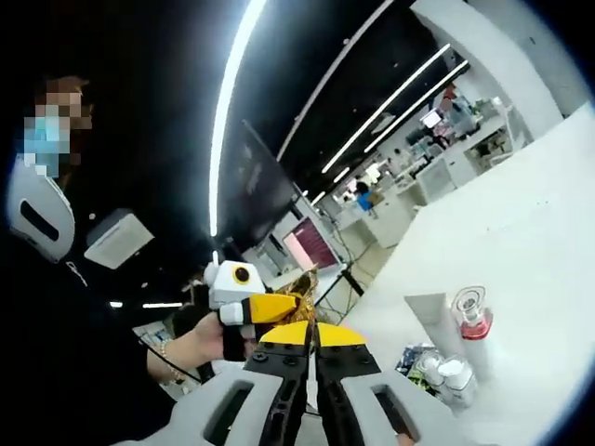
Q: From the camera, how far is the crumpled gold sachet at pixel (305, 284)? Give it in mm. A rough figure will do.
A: The camera is 150mm from the crumpled gold sachet at pixel (305, 284).
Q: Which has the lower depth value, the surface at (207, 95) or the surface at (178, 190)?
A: The surface at (207, 95), by the look of it.
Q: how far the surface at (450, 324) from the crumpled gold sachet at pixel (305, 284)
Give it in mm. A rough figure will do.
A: I get 171mm.
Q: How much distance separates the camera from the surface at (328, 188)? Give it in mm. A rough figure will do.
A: Around 5480mm.
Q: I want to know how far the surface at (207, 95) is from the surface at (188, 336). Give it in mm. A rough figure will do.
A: About 2303mm apart.
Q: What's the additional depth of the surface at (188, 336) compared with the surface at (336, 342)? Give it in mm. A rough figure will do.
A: It's 139mm deeper.
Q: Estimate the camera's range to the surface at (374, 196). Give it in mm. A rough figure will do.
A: I'd estimate 3055mm.
